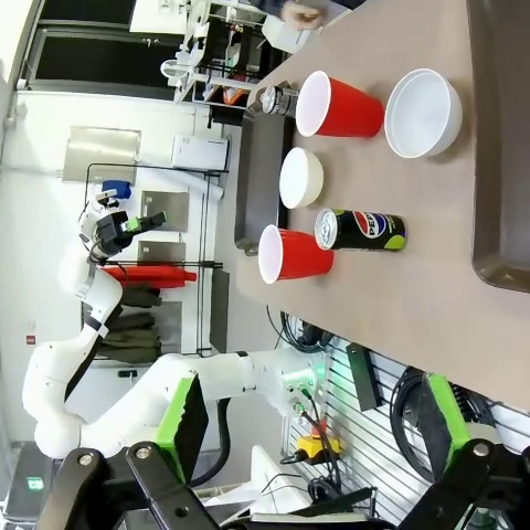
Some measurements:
Input: How broad is the dark can at x=339, y=229?
Output: 4.6 cm.
Input: Actual length of the dark can at x=339, y=229, please.
Output: 12.2 cm.
Input: Could you estimate how far the white bowl at x=425, y=110 is from the camera?
Output: 48.9 cm.
Input: Distance of the red cup at x=331, y=109 from the lens?
Output: 51.3 cm.
